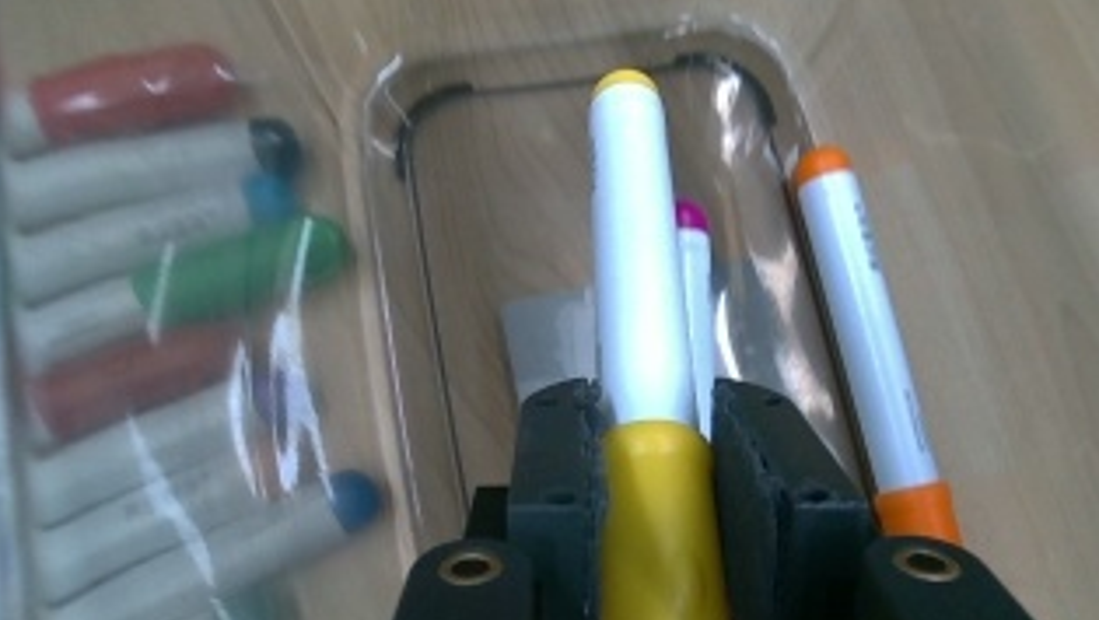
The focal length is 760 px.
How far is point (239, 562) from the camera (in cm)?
16.9
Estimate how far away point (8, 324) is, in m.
0.171
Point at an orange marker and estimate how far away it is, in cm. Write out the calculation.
Position in the image: (915, 502)
Edge pixels: (841, 357), (902, 341)
Size in pixels = sqrt((902 - 841)^2 + (357 - 341)^2) = 63 px
True size ≈ 1.5 cm
Depth = focal length * true size / size in pixels = 760 * 1.5 / 63 = 18.1 cm
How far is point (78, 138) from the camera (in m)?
0.181
